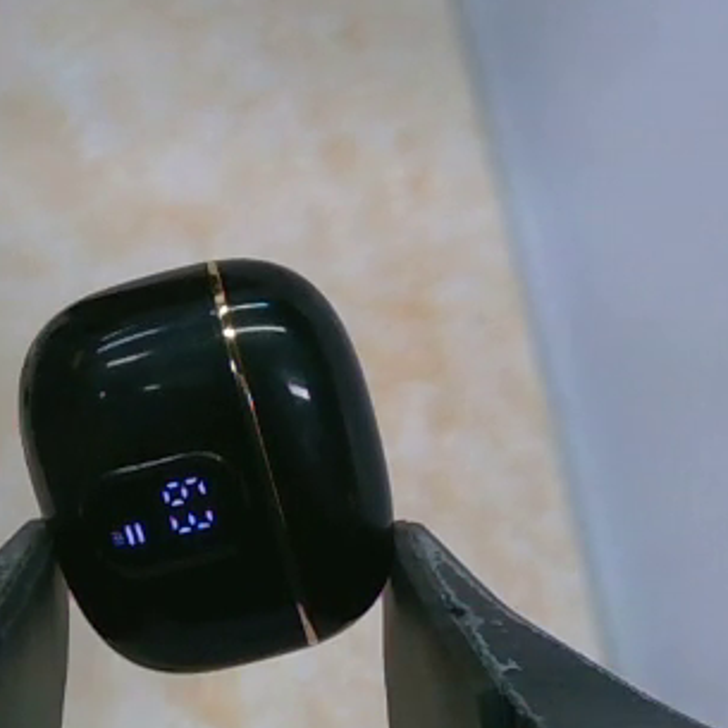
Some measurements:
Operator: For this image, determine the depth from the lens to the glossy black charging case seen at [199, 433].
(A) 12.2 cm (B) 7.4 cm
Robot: A
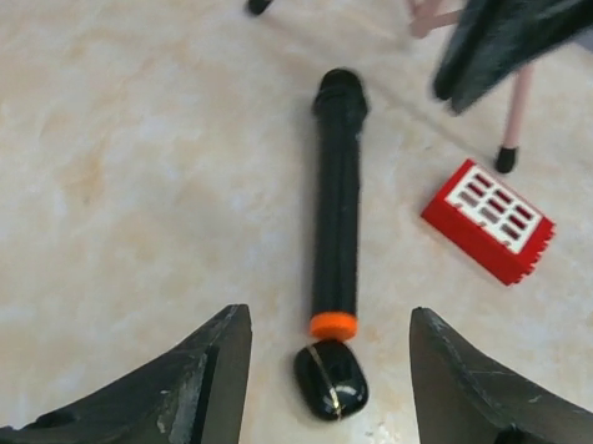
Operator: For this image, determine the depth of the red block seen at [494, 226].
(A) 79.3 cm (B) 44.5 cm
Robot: B
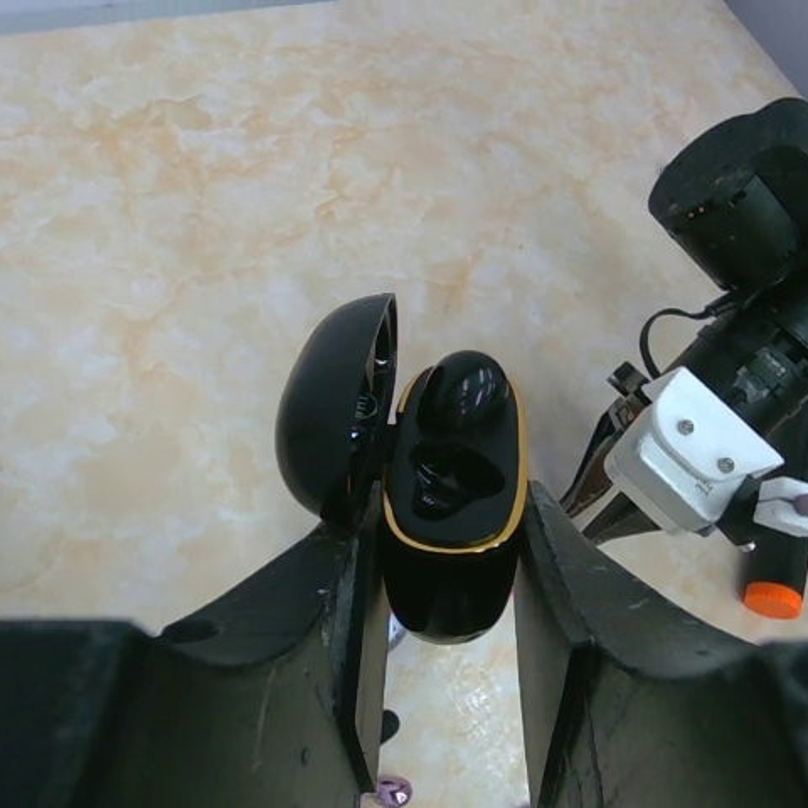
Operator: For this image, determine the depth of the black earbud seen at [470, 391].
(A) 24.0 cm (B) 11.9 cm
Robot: B
